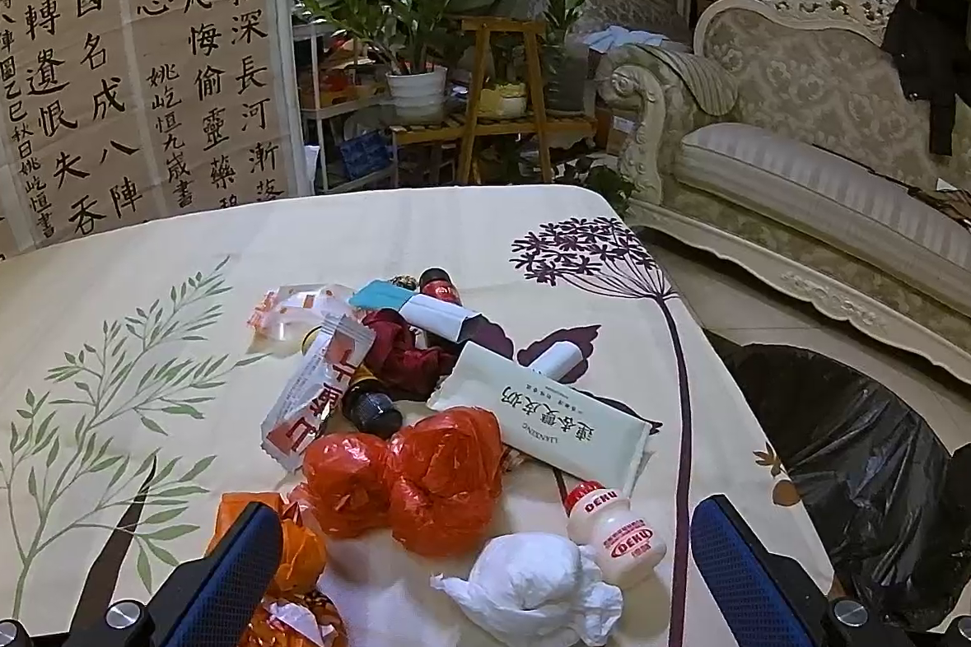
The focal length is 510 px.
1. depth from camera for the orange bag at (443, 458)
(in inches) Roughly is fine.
6
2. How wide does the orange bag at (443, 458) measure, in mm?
39
